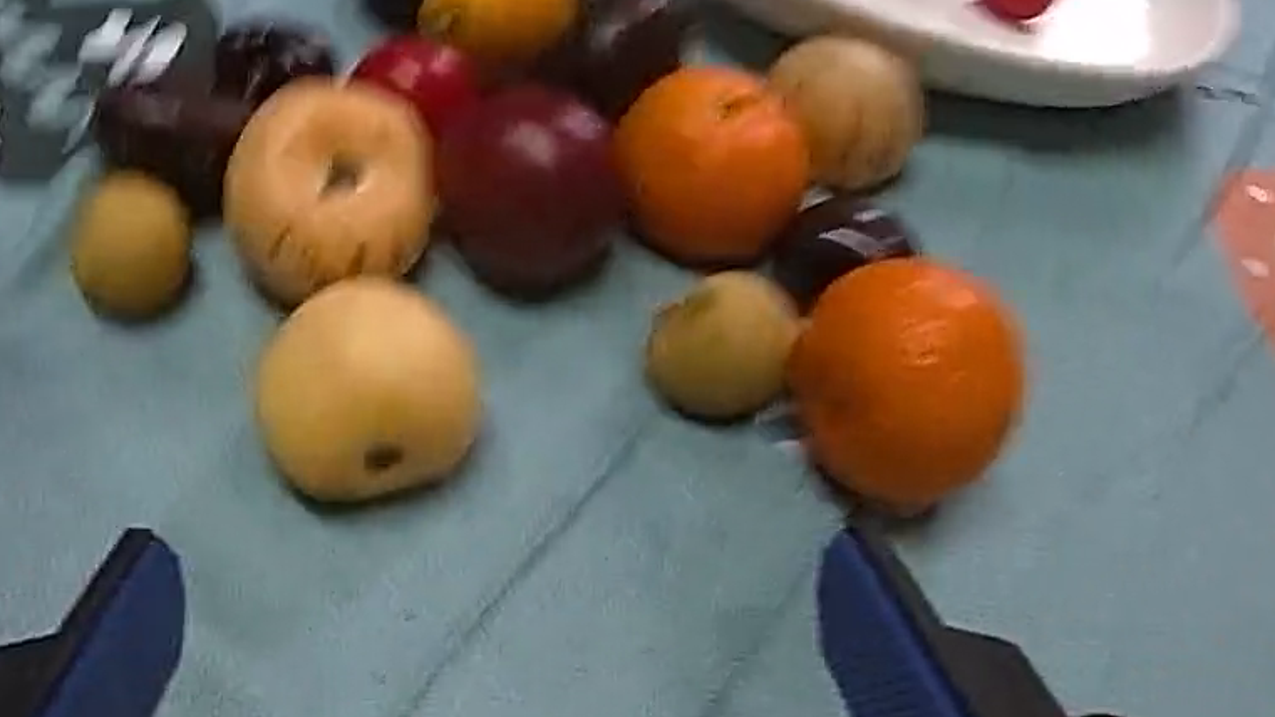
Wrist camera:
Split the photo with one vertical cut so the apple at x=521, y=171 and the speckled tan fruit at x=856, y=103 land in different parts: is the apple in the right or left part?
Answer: left
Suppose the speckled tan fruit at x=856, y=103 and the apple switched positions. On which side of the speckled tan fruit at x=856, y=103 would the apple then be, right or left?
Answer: right
